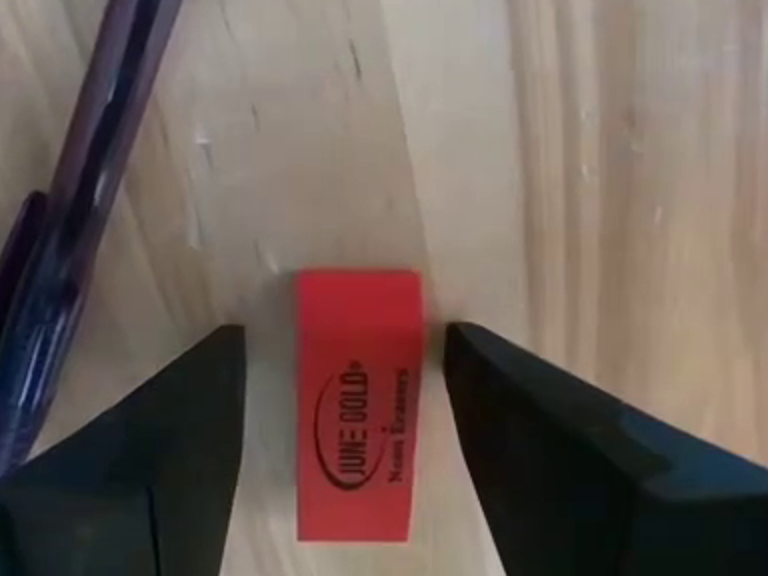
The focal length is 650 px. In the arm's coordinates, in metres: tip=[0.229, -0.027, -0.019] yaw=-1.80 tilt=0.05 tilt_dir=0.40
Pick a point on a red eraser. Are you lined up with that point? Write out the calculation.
Red eraser: at (361, 325)
Spot straight below the gripper: (359, 350)
Gap right in the picture: about 0.000 m
Gap up in the picture: about 0.008 m
Picture right, in the arm's axes = (cos(yaw), sin(yaw)) = (cos(-1.80), sin(-1.80)) = (-0.227, -0.974)
Picture up, in the arm's axes = (-sin(yaw), cos(yaw)) = (0.974, -0.227)
Move = gap right * picture right + gap up * picture up = 0.000 * (-0.227, -0.974) + 0.008 * (0.974, -0.227) = (0.008, -0.002) m
Target = tip + move = (0.229, -0.027) + (0.008, -0.002) = (0.237, -0.029) m
Length of the move = sqrt(0.008^2 + (-0.002)^2) = 0.008 m
Lined up (within 0.02 m)? 0.008 < 0.02, so yes
